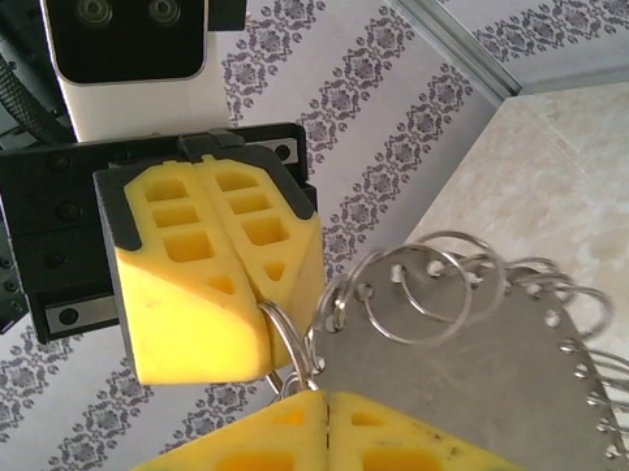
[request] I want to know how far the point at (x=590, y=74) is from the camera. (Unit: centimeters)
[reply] I'd say 65.2 cm.
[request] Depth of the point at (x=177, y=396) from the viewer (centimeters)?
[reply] It's about 79.6 cm away.
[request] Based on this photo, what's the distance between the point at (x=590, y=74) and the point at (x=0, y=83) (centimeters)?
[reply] Somewhere around 67.8 cm.
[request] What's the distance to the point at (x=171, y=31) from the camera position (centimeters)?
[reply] Roughly 15.2 cm from the viewpoint.
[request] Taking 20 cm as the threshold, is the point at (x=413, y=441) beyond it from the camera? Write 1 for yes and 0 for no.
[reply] 0
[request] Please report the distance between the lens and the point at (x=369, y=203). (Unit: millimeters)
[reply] Approximately 816 mm.
